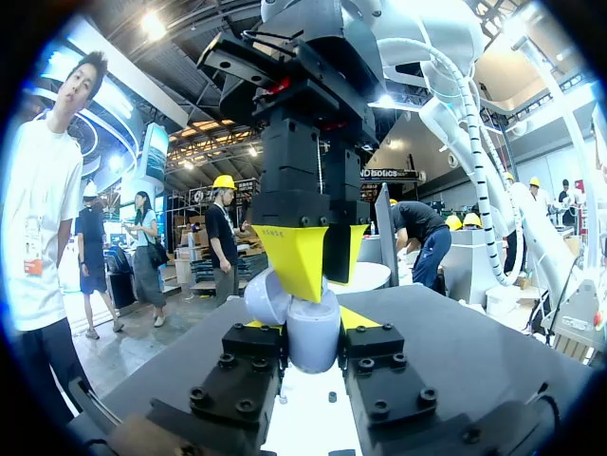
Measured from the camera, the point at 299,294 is 3 inches away.
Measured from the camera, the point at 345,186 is 4 inches away.
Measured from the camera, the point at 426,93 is 112 inches away.
